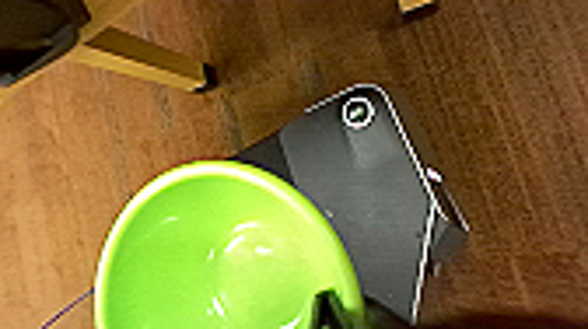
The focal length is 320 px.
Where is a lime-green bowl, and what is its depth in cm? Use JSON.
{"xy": [222, 253], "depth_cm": 18.0}
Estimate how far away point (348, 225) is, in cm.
56.5
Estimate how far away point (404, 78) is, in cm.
78.2
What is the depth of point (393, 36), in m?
0.790
